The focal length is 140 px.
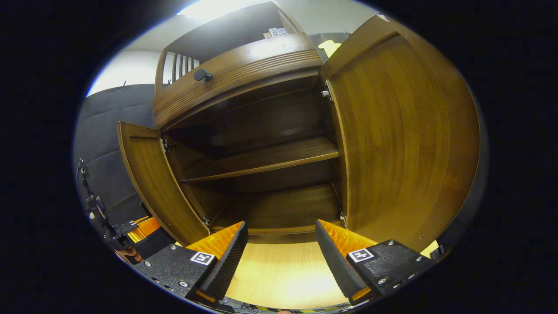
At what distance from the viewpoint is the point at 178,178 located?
15.10 inches

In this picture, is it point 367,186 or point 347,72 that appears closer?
point 347,72

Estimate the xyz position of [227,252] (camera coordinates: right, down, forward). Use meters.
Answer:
(-0.039, 0.079, 0.078)

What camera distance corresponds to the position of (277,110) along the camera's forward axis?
0.580 m

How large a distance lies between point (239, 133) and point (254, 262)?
0.619 metres

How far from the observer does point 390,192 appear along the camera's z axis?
0.427 ft

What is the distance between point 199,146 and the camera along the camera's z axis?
525mm

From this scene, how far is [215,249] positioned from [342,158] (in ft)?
0.958

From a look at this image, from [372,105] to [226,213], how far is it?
667 mm

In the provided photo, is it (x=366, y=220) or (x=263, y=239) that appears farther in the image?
(x=263, y=239)

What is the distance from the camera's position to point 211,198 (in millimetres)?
529

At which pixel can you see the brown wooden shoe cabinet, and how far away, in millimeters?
(235, 74), 251 millimeters

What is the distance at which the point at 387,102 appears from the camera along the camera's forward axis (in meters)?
0.096

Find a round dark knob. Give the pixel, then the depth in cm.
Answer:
(201, 75), 23.1 cm

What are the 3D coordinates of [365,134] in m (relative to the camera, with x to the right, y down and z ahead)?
(0.120, -0.042, 0.165)

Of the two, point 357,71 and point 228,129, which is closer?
point 357,71

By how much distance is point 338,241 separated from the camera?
90 mm

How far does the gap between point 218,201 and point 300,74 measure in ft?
2.048

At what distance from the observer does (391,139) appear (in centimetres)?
11.3
